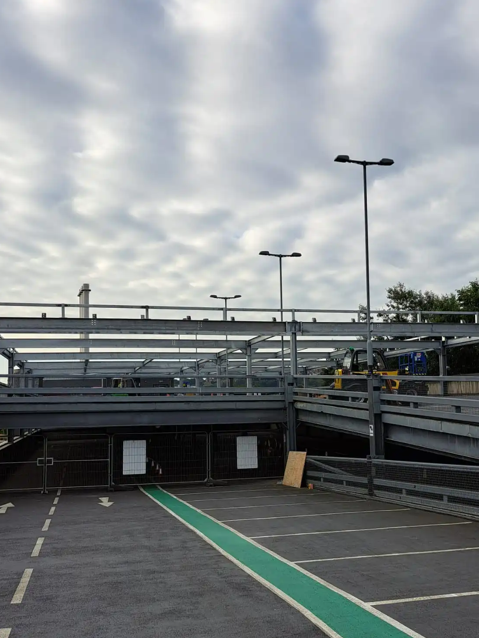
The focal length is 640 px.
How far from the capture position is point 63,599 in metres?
8.11

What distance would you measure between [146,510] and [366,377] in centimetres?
752

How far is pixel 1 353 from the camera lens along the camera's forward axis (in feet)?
123

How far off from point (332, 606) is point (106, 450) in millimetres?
22052

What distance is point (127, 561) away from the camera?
10444 millimetres

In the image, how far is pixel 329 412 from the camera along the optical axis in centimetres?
2243

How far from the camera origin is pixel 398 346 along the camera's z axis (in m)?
32.2

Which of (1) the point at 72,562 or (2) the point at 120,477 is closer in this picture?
(1) the point at 72,562

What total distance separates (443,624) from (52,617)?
4.44 metres

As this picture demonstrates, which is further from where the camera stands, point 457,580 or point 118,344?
point 118,344

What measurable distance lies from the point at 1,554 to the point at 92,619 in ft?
16.7

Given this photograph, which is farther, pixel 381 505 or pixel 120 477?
pixel 120 477

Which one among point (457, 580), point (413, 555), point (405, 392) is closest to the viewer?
point (457, 580)

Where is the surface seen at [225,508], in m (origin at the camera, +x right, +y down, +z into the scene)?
(-0.40, 5.29, 17.43)

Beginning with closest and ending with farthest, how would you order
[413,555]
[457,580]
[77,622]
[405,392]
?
[77,622]
[457,580]
[413,555]
[405,392]

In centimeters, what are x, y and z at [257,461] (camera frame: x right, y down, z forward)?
(73, 588, 2586)

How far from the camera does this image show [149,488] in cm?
2387

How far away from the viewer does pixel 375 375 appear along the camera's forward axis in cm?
1871

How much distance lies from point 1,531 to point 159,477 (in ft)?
36.0

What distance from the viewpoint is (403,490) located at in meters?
16.6

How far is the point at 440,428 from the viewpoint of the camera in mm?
15849

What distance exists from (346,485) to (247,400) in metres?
6.83

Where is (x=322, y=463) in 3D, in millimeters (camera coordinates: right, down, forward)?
(2901, 5070, 21828)
